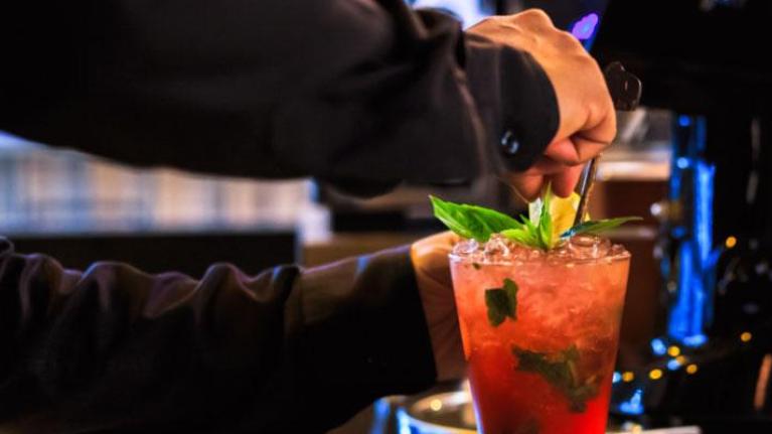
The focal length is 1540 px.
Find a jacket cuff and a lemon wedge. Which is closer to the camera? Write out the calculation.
Jacket cuff: pixel (510, 102), depth ≈ 72.2 cm
Lemon wedge: pixel (557, 211), depth ≈ 81.1 cm
Comparison: 72.2 < 81.1
Closer to the camera: jacket cuff
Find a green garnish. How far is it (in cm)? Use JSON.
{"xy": [527, 228], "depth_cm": 78.3}
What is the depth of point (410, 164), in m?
0.697
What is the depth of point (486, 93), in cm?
71.2
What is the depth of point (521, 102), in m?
0.722
